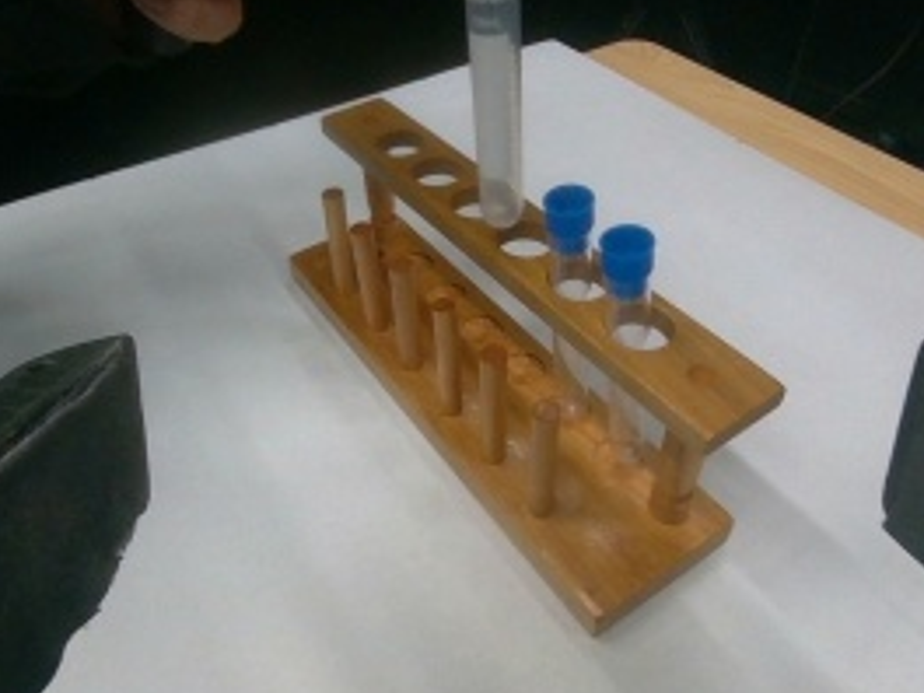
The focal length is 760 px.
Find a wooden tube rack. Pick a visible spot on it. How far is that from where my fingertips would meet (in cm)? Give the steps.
Where the fingertips would meet: pixel (496, 365), depth ≈ 11.2 cm
Wooden tube rack: pixel (610, 519), depth ≈ 28.0 cm
Ahead = object depth - fingertip depth = 28.0 - 11.2 = 16.8 cm
Right of the fingertips ≈ 5.5 cm
Down from the fingertips ≈ 6.7 cm
Distance = √(ahead² + right² + down²) = √(16.8² + 5.5² + 6.7²) = 18.9 cm
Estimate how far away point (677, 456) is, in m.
0.25
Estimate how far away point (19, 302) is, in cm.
40.7
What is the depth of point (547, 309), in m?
0.26
